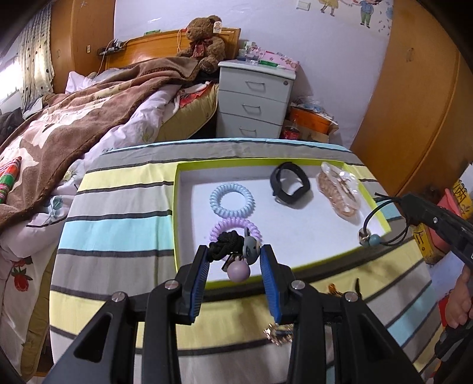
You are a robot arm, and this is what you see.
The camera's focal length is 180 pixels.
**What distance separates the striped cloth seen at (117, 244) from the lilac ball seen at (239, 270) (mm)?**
149 mm

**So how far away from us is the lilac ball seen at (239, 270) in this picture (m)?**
0.109 m

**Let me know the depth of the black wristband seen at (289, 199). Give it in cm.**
22.3 cm

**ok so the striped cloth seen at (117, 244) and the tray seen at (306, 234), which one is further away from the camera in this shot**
the tray

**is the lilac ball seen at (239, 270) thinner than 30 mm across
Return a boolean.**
true

